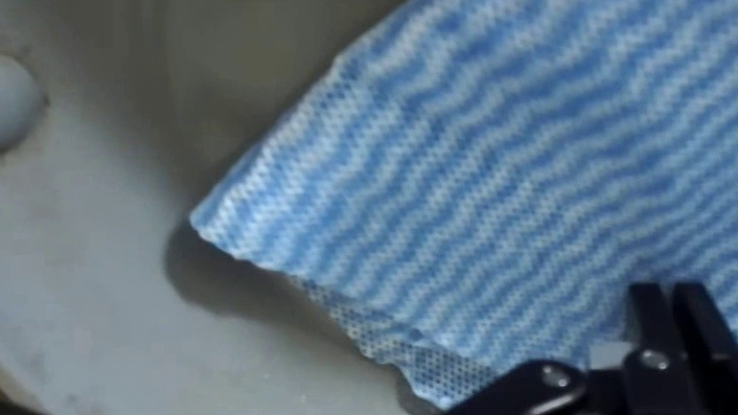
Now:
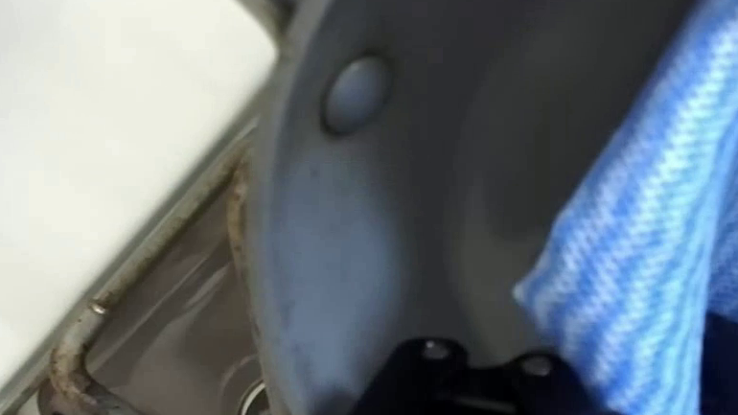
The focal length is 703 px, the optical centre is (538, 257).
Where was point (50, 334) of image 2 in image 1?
out of view
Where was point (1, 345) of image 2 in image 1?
out of view
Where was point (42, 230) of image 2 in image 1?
out of view
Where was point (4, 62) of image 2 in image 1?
out of view
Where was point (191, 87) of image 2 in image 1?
out of view
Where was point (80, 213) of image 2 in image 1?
out of view
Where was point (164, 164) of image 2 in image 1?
out of view
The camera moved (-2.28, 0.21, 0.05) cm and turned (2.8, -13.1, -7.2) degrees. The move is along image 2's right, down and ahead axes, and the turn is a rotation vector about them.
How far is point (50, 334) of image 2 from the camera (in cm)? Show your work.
Same point in image 1: out of view, so can't triangulate
Depth by eye ≈ 25.1 cm
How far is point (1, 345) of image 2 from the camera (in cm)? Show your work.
Same point in image 1: out of view, so can't triangulate
Depth by eye ≈ 25.7 cm
